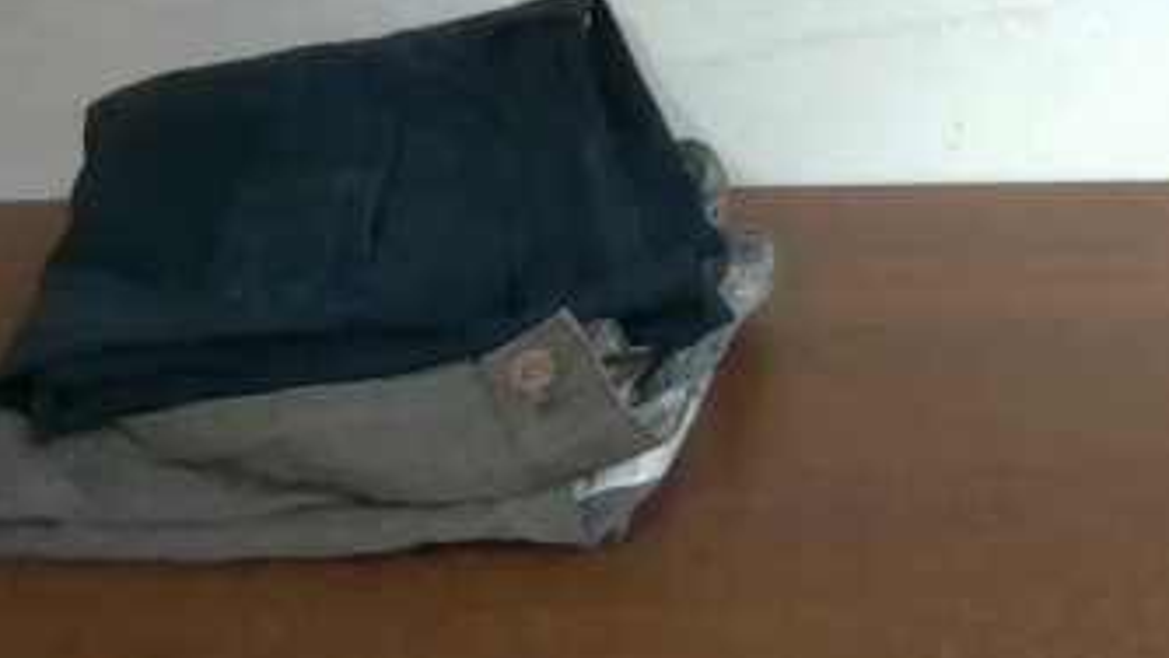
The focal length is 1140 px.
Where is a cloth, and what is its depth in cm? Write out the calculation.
Location: (355, 204)
Endpoints: (56, 249), (684, 165)
Apparent size = √((684 - 56)² + (249 - 165)²) = 634 px
True size ≈ 24.2 cm
Distance = focal length · true size / apparent size = 1140 · 24.2 / 634 = 43.5 cm
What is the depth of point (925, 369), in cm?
46.5
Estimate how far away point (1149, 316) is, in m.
0.500
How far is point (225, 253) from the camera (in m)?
0.414
